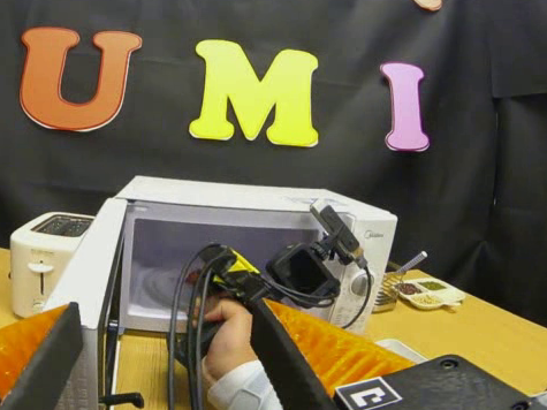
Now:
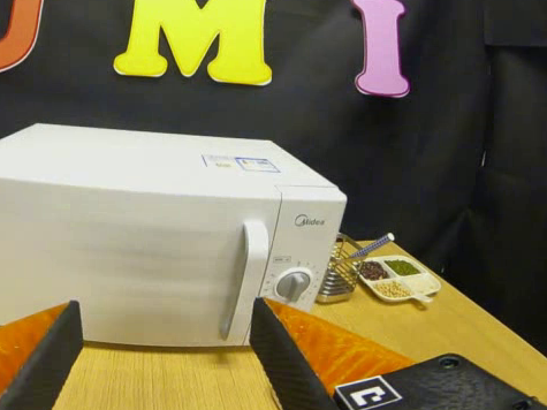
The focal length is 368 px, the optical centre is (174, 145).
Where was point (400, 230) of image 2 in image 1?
[429, 257]
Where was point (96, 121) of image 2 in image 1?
[174, 175]
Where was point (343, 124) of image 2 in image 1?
[377, 177]
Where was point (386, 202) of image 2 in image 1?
[415, 242]
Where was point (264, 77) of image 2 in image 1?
[312, 140]
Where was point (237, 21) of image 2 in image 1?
[289, 92]
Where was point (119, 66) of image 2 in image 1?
[193, 130]
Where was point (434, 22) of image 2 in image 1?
[449, 82]
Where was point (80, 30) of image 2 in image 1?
[159, 97]
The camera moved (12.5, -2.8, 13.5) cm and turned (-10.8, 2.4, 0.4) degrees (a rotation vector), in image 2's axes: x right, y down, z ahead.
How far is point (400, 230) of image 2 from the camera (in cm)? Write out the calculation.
In image 1: (429, 257)
Lens distortion: too large to triangulate
Depth by eye ≈ 83.3 cm
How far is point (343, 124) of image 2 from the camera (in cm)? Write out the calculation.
In image 1: (377, 177)
Lens distortion: too large to triangulate
Depth by eye ≈ 77.4 cm
